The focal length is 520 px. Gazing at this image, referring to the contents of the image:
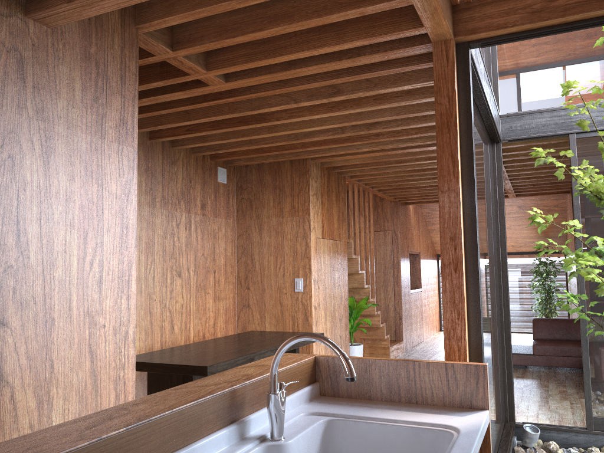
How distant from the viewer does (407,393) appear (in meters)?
1.65

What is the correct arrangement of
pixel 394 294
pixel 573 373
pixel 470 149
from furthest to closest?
1. pixel 394 294
2. pixel 573 373
3. pixel 470 149

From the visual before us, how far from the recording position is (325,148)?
187 inches

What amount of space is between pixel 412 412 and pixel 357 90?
2133mm

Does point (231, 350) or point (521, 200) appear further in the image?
point (521, 200)

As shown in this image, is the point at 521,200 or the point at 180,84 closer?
the point at 180,84

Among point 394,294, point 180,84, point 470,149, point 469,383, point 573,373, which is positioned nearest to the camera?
point 469,383

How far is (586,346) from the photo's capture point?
13.0 ft

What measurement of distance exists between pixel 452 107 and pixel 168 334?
116 inches

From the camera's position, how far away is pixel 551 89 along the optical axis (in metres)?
4.21

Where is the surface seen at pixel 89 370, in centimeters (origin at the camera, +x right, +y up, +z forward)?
(-82, -53, 195)

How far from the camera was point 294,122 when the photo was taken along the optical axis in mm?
3960

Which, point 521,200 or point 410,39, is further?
point 521,200

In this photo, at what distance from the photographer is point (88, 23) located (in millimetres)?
2024

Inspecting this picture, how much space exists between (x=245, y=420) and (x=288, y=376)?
11.1 inches

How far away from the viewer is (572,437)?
3.96 meters

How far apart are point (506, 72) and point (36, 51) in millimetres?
3695

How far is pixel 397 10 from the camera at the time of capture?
2.37 meters

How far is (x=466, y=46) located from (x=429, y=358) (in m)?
5.57

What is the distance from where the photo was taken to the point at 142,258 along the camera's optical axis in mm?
4029

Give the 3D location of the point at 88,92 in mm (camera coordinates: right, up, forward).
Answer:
(-852, 525, 2009)

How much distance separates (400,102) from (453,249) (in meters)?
1.33

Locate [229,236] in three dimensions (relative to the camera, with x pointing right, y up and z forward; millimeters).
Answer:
(-799, -72, 5168)
